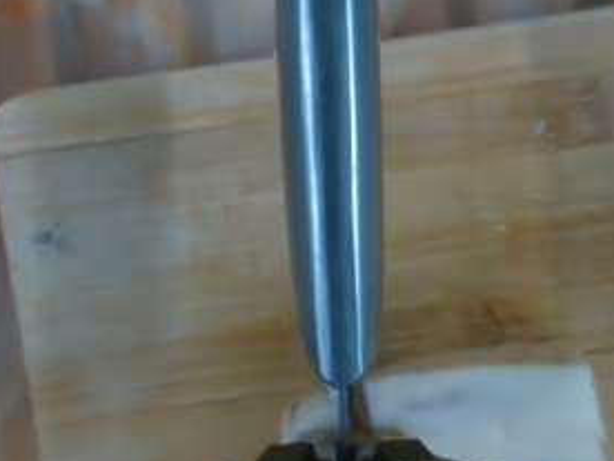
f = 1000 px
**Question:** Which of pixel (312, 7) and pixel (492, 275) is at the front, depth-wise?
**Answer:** pixel (312, 7)

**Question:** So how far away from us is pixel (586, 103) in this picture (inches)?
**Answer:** around 11.3 in

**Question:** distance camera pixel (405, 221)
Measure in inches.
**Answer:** around 11.5 in

